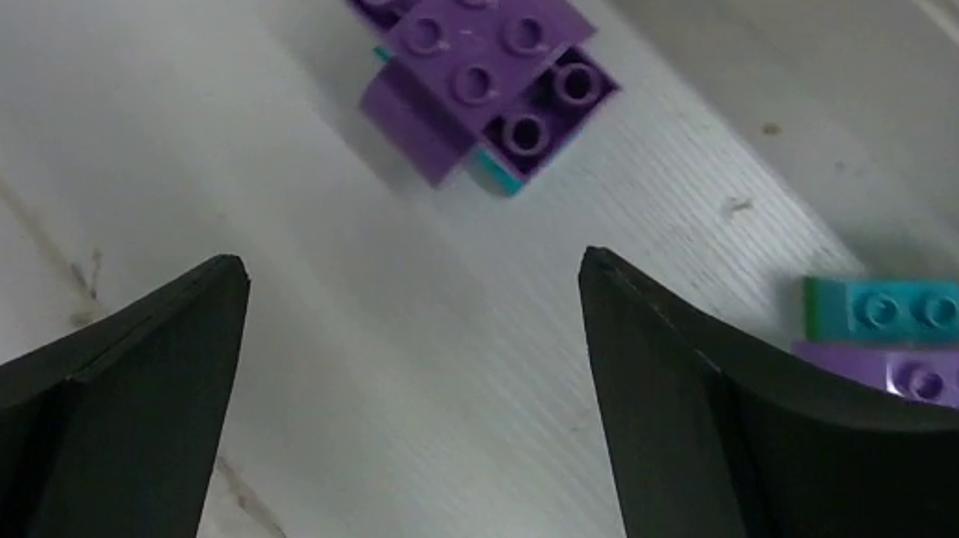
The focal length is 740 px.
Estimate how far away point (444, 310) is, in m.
0.24
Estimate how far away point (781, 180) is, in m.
0.24
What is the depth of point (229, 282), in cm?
14.2
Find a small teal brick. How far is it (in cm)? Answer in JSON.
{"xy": [844, 310], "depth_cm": 20.6}
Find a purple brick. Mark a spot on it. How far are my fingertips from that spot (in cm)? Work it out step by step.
Where the fingertips would meet: at (412, 267), depth ≈ 14.9 cm
Purple brick: at (531, 130), depth ≈ 16.6 cm
Ahead = object depth - fingertip depth = 16.6 - 14.9 = 1.7 cm
Right of the fingertips ≈ 2.6 cm
Down from the fingertips ≈ -2.9 cm
Straight-line distance = √(ahead² + right² + down²) = √(1.7² + 2.6² + (-2.9)²) = 4.2 cm
